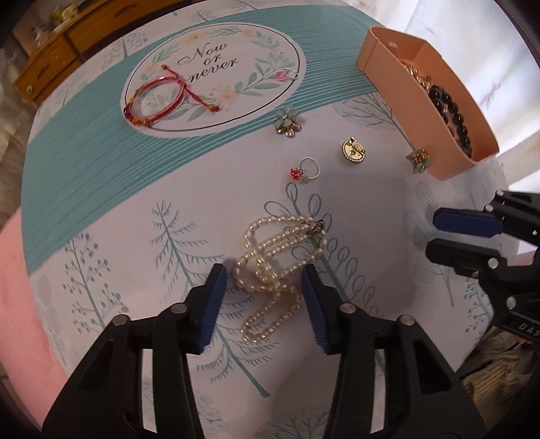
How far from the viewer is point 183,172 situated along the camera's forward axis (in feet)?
0.466

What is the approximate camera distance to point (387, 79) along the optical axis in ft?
0.468

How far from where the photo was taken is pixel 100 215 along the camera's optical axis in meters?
0.135

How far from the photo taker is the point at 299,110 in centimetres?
15.4

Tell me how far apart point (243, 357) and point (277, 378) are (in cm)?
3.0

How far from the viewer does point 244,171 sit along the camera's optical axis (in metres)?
0.142

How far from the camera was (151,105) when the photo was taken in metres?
0.158

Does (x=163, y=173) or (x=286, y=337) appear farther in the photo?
(x=163, y=173)

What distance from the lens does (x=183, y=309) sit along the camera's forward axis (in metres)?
0.077

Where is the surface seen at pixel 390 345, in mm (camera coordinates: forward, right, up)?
(61, 52, -56)

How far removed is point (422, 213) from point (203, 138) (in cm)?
18.8

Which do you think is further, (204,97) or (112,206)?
(204,97)

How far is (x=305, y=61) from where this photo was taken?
17.1 cm

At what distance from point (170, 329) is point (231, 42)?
26.6 centimetres

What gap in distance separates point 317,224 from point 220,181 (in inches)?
2.84

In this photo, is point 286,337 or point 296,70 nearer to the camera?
point 286,337

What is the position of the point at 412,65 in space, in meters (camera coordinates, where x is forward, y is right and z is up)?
(0.178, 0.207, 0.206)
